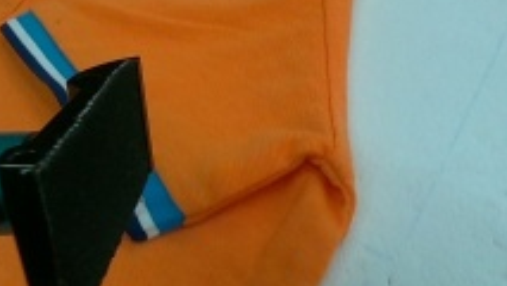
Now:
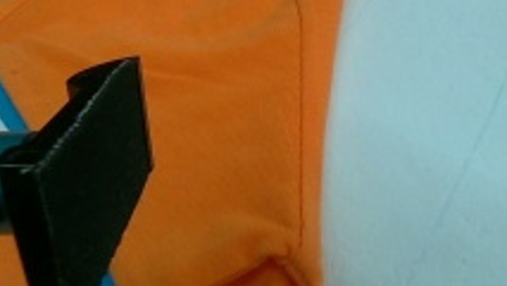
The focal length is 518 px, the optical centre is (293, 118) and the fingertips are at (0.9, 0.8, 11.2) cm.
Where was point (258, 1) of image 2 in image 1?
out of view
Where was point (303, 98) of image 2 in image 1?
[327, 39]
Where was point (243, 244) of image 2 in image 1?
[283, 146]
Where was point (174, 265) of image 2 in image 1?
[219, 169]
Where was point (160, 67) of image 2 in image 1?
[193, 18]
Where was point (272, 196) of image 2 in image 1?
[305, 113]
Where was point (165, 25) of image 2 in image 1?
out of view
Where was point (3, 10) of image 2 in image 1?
out of view
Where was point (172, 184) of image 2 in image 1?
[209, 111]
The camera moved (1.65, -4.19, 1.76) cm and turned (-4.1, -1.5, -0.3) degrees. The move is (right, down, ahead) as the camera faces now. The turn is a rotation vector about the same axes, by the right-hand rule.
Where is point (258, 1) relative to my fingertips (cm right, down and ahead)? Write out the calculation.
In image 1: out of view, so can't triangulate
Depth by eye ≈ 23.8 cm
Right of the camera = (x - centre x) × depth / focal length = (258 - 293) × 23.8 / 518 = -1.6 cm
Down from the camera = (y - centre y) × depth / focal length = (1 - 118) × 23.8 / 518 = -5.4 cm
From the fingertips = (right, down, depth) - fingertips = (-1.6, -5.4, 23.8) - (0.9, 0.8, 11.2) = (-2.5, -6.2, 12.6) cm
Would closing now pinch that exact spot? no
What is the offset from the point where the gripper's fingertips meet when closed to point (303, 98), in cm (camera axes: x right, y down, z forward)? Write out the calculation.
In image 1: (327, 39)
Lens distortion: small
Without the rotation = (327, 39) rotated by (4.1, 1.5, 0.3) degrees = (342, 1)
Parallax in y = 1 - 98 = -97 px
Pixels from centre = 1 - 118 = -117 px
Depth = (focal length × move down - pixels from centre × move ahead) / parallax = (518 × (-4.19) - (-117) × 1.76) / (-97) = (-2170.42 - (-205.92)) / (-97) = -1964.5 / (-97) = 20.3 cm
Right of the camera = (x - centre x) × depth / focal length = (303 - 293) × 20.3 / 518 = 0.4 cm
Down from the camera = (y - centre y) × depth / focal length = (98 - 118) × 20.3 / 518 = -0.8 cm
From the fingertips = (right, down, depth) - fingertips = (0.4, -0.8, 20.3) - (0.9, 0.8, 11.2) = (-0.5, -1.6, 9.1) cm
Would closing now pinch that exact spot? no
